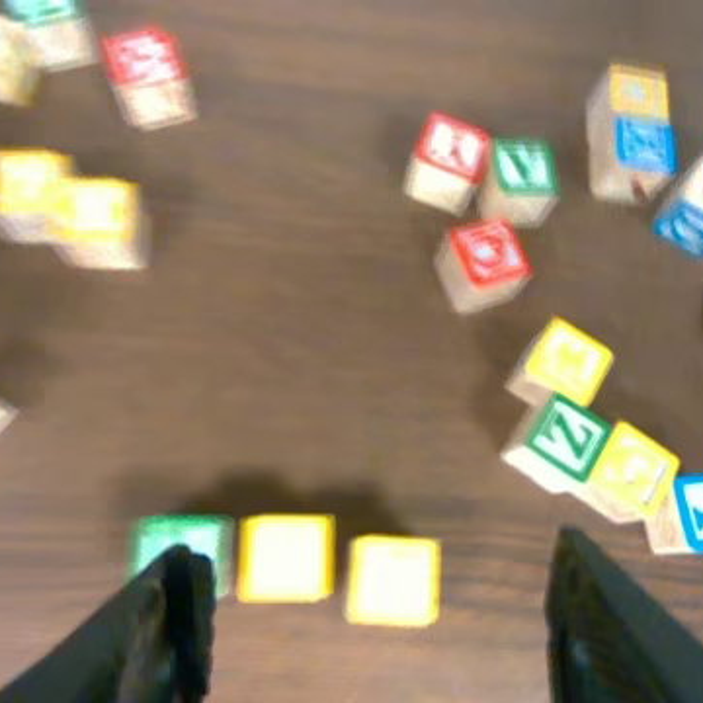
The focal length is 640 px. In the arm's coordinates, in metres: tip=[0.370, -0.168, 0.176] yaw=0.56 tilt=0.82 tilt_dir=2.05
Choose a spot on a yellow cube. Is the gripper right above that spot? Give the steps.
Yellow cube: pixel (393, 563)
Where the gripper would land: (318, 586)
Error right in the image ≈ 0.028 m
Error up in the image ≈ 0.009 m
Image right, in the arm's axes = (cos(yaw), sin(yaw)) = (cos(0.56), sin(0.56)) = (0.847, 0.531)
Image up, in the arm's axes = (-sin(yaw), cos(yaw)) = (-0.531, 0.847)
Move = error right × image right + error up × image up = 0.028 × (0.847, 0.531) + 0.009 × (-0.531, 0.847) = (0.019, 0.022) m
Goal = tip + move = (0.370, -0.168) + (0.019, 0.022) = (0.389, -0.146) m
Distance to move = √(0.019² + 0.022²) = 0.029 m
Lined up (within 0.02 m)? 0.029 ≥ 0.02, so no
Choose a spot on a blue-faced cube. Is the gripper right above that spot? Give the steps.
Blue-faced cube: pixel (702, 524)
Where the gripper would land: (318, 586)
Error right in the image ≈ 0.157 m
Error up in the image ≈ 0.025 m
Image right, in the arm's axes = (cos(yaw), sin(yaw)) = (cos(0.56), sin(0.56)) = (0.847, 0.531)
Image up, in the arm's axes = (-sin(yaw), cos(yaw)) = (-0.531, 0.847)
Move = error right × image right + error up × image up = 0.157 × (0.847, 0.531) + 0.025 × (-0.531, 0.847) = (0.120, 0.105) m
Goal = tip + move = (0.370, -0.168) + (0.120, 0.105) = (0.490, -0.063) m
Distance to move = √(0.120² + 0.105²) = 0.159 m
Lined up (within 0.02 m)? 0.159 ≥ 0.02, so no
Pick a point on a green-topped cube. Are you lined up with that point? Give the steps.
Green-topped cube: pixel (159, 528)
Where the gripper would land: (318, 586)
Error right in the image ≈ -0.061 m
Error up in the image ≈ 0.021 m
Image right, in the arm's axes = (cos(yaw), sin(yaw)) = (cos(0.56), sin(0.56)) = (0.847, 0.531)
Image up, in the arm's axes = (-sin(yaw), cos(yaw)) = (-0.531, 0.847)
Move = error right × image right + error up × image up = -0.061 × (0.847, 0.531) + 0.021 × (-0.531, 0.847) = (-0.063, -0.015) m
Goal = tip + move = (0.370, -0.168) + (-0.063, -0.015) = (0.307, -0.183) m
Distance to move = √((-0.063)² + (-0.015)²) = 0.065 m
Lined up (within 0.02 m)? 0.065 ≥ 0.02, so no
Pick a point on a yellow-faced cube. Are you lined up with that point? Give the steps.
Yellow-faced cube: pixel (567, 360)
Where the gripper would land: (318, 586)
Error right in the image ≈ 0.107 m
Error up in the image ≈ 0.096 m
Image right, in the arm's axes = (cos(yaw), sin(yaw)) = (cos(0.56), sin(0.56)) = (0.847, 0.531)
Image up, in the arm's axes = (-sin(yaw), cos(yaw)) = (-0.531, 0.847)
Move = error right × image right + error up × image up = 0.107 × (0.847, 0.531) + 0.096 × (-0.531, 0.847) = (0.040, 0.138) m
Goal = tip + move = (0.370, -0.168) + (0.040, 0.138) = (0.410, -0.030) m
Distance to move = √(0.040² + 0.138²) = 0.144 m
Lined up (within 0.02 m)? 0.144 ≥ 0.02, so no
